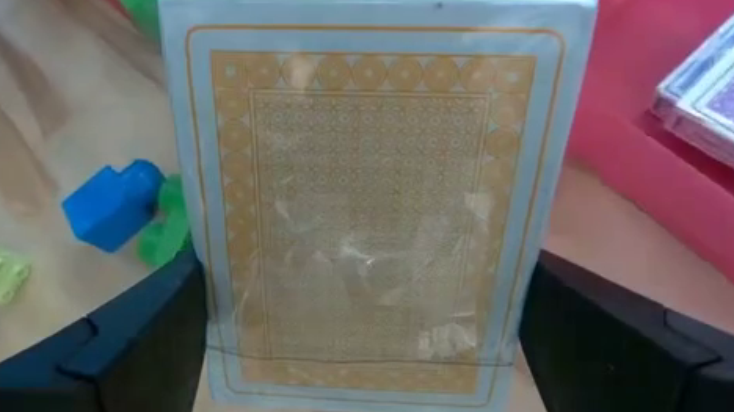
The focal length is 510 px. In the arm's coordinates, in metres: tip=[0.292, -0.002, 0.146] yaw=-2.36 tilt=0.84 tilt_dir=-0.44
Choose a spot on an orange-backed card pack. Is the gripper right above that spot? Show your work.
Orange-backed card pack: at (364, 191)
Spot straight below the gripper: (373, 276)
Offset right in the image ≈ 0.006 m
Offset up in the image ≈ 0.009 m
Image right, in the arm's axes = (cos(yaw), sin(yaw)) = (cos(-2.36), sin(-2.36)) = (-0.710, -0.704)
Image up, in the arm's axes = (-sin(yaw), cos(yaw)) = (0.704, -0.710)
Move = offset right × image right + offset up × image up = 0.006 × (-0.710, -0.704) + 0.009 × (0.704, -0.710) = (0.002, -0.011) m
New position = tip + move = (0.292, -0.002) + (0.002, -0.011) = (0.294, -0.013) m
Distance to move = √(0.002² + (-0.011)²) = 0.011 m
Lined up (within 0.02 m)? 0.011 < 0.02, so yes
